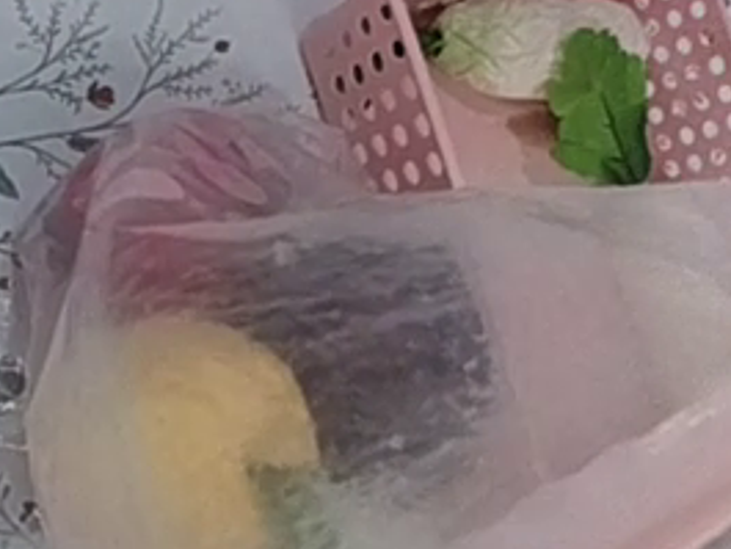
**Say whether pixel (362, 37) sits closer to the lens than pixel (475, 122) does. Answer yes or no.**
Yes

**How far does pixel (39, 172) sit from pixel (362, 37)? A rough figure will do.**
That's roughly 134 millimeters.

**Depth estimate for pixel (423, 23), please. A rough figure will do.**
I'd say 418 millimeters.

**Pixel (296, 15) or pixel (70, 114), farther from camera?**
Pixel (296, 15).

